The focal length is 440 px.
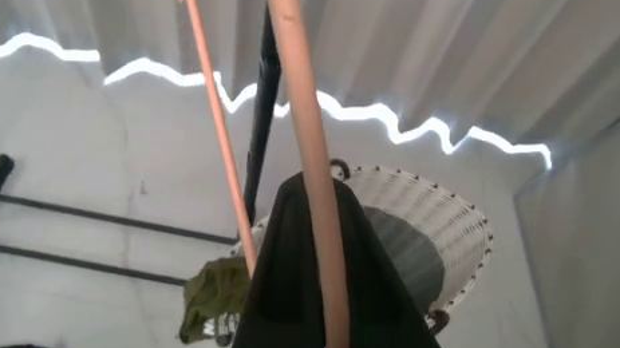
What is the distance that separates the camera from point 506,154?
1653 mm

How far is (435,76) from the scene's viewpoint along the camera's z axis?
138.7 cm

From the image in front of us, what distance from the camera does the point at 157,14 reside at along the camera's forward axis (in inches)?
52.22

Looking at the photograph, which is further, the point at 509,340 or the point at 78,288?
the point at 509,340

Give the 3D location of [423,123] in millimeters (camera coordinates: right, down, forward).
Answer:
(400, -176, 1582)

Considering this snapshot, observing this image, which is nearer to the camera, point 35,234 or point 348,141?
point 35,234

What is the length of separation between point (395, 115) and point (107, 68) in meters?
1.004

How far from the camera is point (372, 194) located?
3.094 ft

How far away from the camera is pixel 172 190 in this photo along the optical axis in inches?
50.27

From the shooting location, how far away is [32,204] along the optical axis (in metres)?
1.150

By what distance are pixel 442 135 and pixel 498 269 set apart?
50.6 cm

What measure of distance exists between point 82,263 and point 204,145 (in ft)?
1.688

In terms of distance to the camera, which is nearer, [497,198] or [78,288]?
[78,288]

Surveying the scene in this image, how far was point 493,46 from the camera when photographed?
4.286 ft

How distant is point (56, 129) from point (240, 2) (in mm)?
691

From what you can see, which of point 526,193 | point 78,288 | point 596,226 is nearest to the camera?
point 78,288

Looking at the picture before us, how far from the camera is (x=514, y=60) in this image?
51.67 inches

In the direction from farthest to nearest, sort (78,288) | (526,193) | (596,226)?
(526,193) > (596,226) > (78,288)

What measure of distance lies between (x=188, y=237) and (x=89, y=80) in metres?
0.680

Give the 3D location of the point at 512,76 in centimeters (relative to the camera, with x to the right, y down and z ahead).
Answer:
(61.1, -29.3, 137.8)

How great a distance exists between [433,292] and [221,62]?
37.59 inches

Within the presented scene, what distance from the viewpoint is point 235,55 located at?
4.459 ft

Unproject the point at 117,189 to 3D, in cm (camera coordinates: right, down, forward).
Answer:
(-56.8, 4.5, 123.9)
